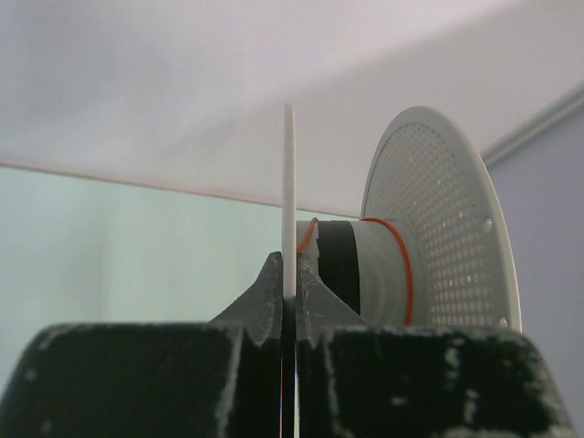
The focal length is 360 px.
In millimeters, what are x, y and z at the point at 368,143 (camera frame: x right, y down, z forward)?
(141, -151, 688)

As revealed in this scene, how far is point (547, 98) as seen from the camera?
0.688m

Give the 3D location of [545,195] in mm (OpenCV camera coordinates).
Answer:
(512, -54, 723)

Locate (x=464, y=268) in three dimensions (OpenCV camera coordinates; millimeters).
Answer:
(61, 17, 128)

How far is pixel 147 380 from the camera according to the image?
32 millimetres

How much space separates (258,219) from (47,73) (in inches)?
16.94

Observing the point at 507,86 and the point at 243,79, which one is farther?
the point at 507,86

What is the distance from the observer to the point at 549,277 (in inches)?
27.59

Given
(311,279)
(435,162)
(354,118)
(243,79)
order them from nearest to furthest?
(311,279) < (435,162) < (243,79) < (354,118)

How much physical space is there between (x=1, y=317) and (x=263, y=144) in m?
0.441

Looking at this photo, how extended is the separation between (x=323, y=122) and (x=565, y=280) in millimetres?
554

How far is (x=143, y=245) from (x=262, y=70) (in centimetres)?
33.6

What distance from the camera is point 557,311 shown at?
68.4 cm

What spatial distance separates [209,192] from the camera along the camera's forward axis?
2.318 ft

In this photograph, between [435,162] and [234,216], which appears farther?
[234,216]

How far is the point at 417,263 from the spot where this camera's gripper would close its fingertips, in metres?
0.061

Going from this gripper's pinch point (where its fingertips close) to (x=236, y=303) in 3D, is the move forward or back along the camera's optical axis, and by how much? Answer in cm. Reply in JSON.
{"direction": "back", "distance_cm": 5.3}

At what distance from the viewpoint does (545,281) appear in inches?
27.80

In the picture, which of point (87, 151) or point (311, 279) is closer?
point (311, 279)

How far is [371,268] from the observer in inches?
6.40

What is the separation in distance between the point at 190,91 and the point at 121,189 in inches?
9.11

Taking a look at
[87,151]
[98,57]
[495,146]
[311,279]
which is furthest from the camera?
[495,146]

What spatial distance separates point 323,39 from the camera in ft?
1.534

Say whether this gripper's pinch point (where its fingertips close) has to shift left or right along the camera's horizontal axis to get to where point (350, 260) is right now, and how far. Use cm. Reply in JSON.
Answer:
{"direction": "right", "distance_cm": 2.7}

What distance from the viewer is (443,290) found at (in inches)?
5.68

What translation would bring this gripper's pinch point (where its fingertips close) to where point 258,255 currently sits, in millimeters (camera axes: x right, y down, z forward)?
(-70, 49, 555)

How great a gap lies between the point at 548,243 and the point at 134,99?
79.0 cm
